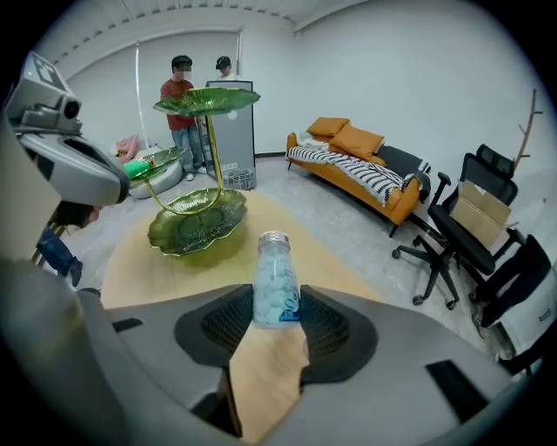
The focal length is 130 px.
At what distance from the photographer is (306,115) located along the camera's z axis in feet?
6.397

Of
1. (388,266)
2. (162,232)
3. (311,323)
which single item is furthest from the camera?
(388,266)

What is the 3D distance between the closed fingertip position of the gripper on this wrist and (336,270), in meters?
0.171

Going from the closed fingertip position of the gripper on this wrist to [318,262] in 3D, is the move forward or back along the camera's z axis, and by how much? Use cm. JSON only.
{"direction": "forward", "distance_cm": 13.2}

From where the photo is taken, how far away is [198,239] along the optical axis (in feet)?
0.838

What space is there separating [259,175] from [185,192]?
3.332 feet

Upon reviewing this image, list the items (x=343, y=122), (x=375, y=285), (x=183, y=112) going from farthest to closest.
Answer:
(x=343, y=122) > (x=375, y=285) > (x=183, y=112)

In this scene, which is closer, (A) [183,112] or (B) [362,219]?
(A) [183,112]

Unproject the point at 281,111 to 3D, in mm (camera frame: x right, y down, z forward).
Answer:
(97, -2181, 2184)

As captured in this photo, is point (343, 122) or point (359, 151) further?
point (343, 122)

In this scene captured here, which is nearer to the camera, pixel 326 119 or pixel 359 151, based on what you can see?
pixel 359 151

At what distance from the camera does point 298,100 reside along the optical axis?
195.4 cm

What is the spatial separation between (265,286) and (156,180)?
6.920 ft

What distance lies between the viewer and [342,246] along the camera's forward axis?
2.832 feet

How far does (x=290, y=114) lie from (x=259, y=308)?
3.149 m

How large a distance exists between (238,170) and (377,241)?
1.407m

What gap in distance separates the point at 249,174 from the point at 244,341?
138.8 cm

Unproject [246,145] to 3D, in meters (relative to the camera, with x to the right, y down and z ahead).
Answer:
(-0.286, -0.726, 1.150)

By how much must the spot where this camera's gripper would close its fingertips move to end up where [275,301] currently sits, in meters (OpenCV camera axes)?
(0.006, 0.004, -0.020)

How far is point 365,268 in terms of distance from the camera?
2.372 ft

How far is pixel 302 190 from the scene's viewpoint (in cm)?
149.6

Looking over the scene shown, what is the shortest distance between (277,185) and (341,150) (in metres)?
0.909

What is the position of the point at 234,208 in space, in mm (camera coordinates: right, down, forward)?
(-106, -33, 324)

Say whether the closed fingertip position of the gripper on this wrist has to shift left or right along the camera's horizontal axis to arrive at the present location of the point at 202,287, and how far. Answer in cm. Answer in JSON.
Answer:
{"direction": "left", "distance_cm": 11.8}

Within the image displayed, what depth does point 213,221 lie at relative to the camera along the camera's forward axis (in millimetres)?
308

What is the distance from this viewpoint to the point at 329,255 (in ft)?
0.824

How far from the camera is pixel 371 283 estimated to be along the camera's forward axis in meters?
0.645
